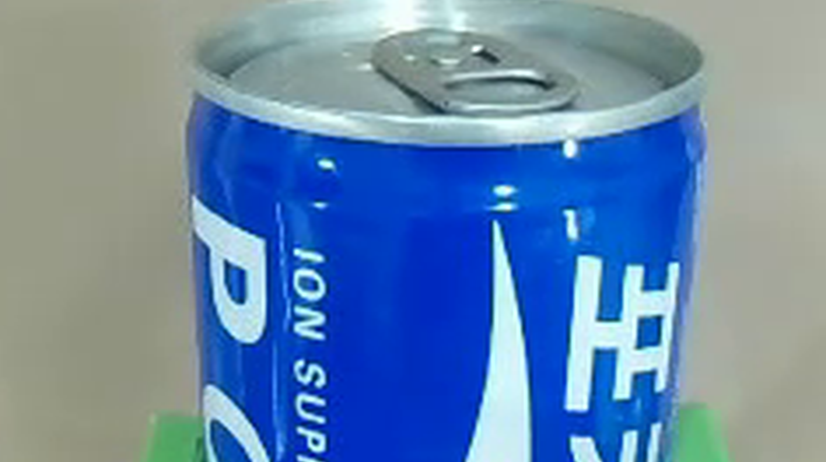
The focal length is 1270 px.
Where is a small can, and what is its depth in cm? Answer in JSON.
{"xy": [439, 180], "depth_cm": 10.3}
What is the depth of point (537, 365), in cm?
10.8
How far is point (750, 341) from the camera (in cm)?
44.8
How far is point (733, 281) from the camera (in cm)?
44.1
